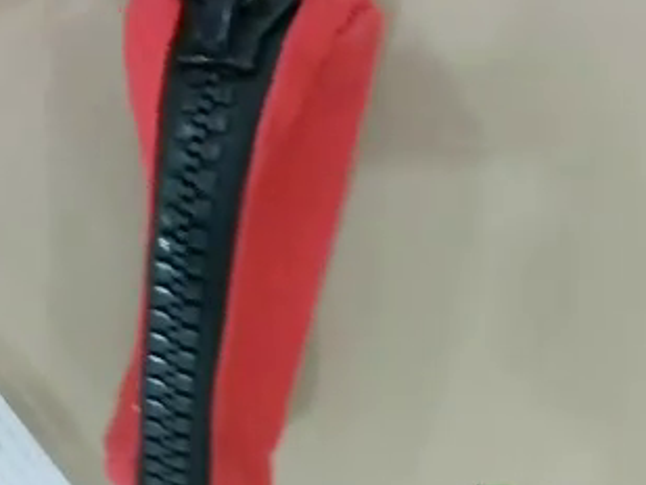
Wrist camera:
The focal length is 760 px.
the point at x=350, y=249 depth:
309 mm.
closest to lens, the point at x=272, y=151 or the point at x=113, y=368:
The point at x=272, y=151.
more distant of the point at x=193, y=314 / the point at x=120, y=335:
The point at x=120, y=335.
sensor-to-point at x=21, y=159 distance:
319 mm.
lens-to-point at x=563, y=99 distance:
273 mm.
